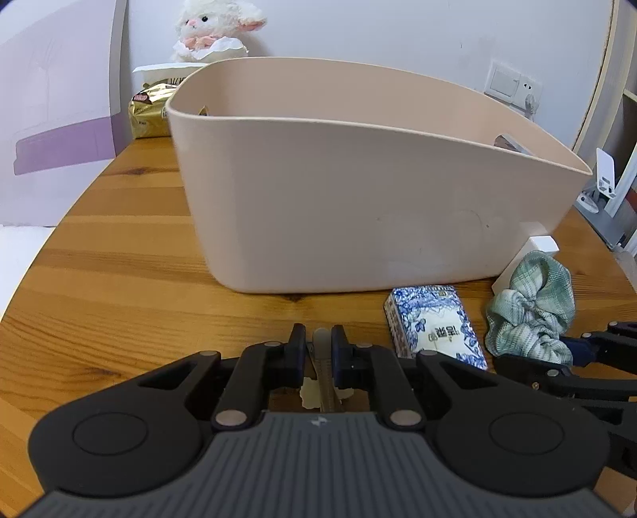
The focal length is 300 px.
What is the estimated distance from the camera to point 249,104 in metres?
0.26

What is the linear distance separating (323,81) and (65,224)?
304 mm

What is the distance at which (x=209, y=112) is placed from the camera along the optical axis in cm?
21.9

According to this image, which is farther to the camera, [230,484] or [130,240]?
[130,240]

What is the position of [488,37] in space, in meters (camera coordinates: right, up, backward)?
(0.374, 0.493, -0.440)

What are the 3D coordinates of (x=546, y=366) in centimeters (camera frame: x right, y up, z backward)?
(13.1, -6.1, -12.7)

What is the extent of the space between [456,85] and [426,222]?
24.9 centimetres

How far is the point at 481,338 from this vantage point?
0.611ft

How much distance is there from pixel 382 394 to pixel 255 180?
0.09 m

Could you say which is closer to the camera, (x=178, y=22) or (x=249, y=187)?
(x=249, y=187)

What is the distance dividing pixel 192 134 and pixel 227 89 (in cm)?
18.2

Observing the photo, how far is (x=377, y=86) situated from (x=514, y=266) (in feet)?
0.73

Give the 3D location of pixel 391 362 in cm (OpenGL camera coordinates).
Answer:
(2.3, -3.3, -8.9)

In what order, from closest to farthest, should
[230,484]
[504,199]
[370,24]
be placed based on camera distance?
[230,484]
[504,199]
[370,24]

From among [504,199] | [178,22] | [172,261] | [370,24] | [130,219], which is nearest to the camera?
[504,199]

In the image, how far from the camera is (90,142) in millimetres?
451

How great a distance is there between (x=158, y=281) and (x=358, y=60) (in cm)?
55.9

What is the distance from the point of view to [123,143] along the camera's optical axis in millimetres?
502

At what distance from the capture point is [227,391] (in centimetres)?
7.0

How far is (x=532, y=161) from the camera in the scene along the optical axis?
119 mm

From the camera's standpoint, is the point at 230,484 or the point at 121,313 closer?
the point at 230,484

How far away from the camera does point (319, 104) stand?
0.912 ft

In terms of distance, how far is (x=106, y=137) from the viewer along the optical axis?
1.489ft
